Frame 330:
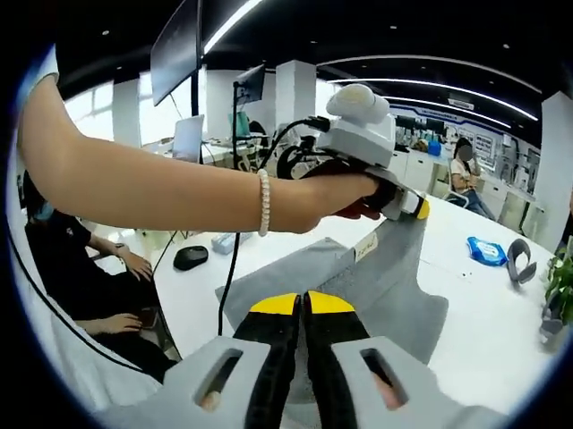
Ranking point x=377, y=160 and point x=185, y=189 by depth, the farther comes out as point x=377, y=160.
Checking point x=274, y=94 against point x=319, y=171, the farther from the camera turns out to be point x=274, y=94.
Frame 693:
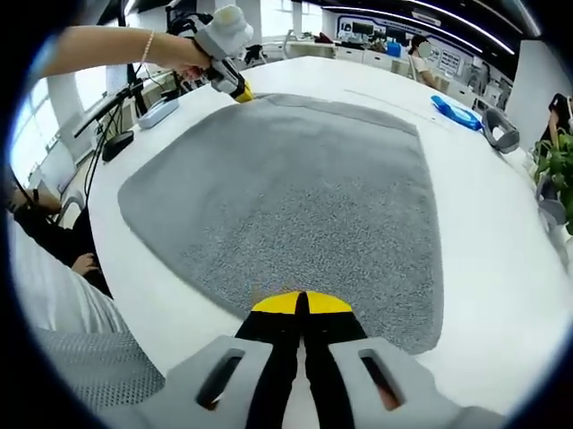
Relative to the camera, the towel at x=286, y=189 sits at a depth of 7.1 inches.
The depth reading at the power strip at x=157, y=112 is 12.3 inches.
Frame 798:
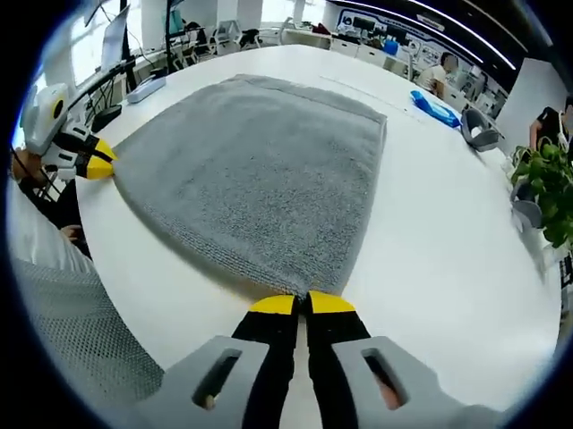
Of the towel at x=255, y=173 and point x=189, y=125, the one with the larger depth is point x=189, y=125.
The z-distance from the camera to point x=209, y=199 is 5.9 inches.
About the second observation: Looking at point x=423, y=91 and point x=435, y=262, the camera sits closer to point x=435, y=262.
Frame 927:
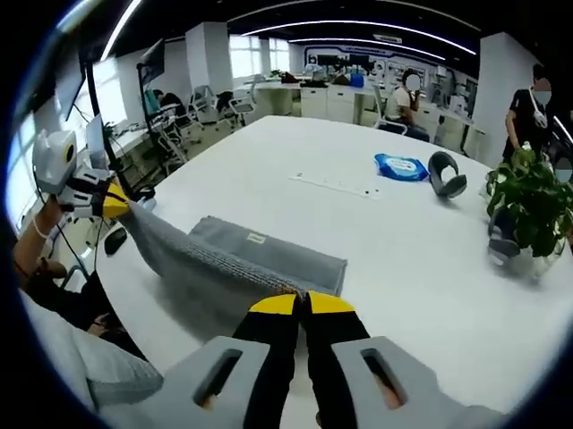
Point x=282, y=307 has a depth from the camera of 3.5 inches.
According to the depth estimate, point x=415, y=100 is 60.3 inches from the camera.
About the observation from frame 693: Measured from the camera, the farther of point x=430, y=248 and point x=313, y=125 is point x=313, y=125.
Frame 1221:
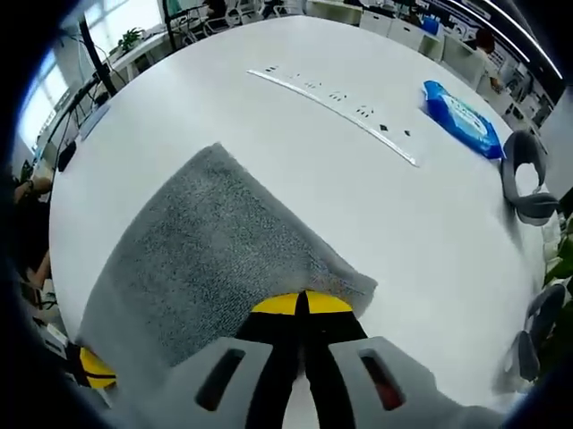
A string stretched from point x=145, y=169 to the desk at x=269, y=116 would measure 6.3 inches.
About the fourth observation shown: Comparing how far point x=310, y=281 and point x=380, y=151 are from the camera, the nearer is point x=310, y=281.
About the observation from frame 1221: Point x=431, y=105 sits 8.1 inches from the camera.
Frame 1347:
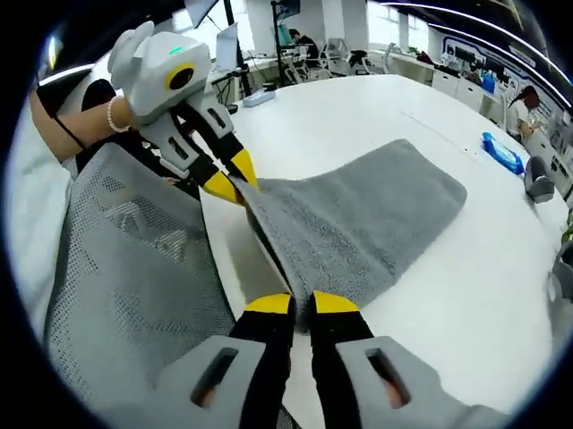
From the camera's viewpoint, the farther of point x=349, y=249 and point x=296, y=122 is point x=296, y=122.
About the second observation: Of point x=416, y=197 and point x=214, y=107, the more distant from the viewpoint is point x=214, y=107.
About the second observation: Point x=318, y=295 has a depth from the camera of 3.9 inches.
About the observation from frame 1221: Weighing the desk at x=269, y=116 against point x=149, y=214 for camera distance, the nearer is point x=149, y=214.
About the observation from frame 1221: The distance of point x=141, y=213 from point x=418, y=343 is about 10.6 inches.
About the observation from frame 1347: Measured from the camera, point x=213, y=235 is 10.1 inches away.
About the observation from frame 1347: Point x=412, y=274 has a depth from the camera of 7.3 inches.
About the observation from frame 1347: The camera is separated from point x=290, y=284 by 4.5 inches.
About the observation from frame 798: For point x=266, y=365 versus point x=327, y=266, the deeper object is point x=327, y=266.
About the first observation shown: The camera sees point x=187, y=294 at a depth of 13.1 inches.
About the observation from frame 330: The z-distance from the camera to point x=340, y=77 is 178.4 inches.
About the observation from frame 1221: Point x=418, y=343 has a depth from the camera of 4.1 inches.
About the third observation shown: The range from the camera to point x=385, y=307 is 4.9 inches.
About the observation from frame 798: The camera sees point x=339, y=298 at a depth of 3.8 inches.
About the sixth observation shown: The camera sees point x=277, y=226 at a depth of 5.8 inches.
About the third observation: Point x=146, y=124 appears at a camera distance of 8.3 inches.
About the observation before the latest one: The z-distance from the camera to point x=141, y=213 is 5.1 inches.
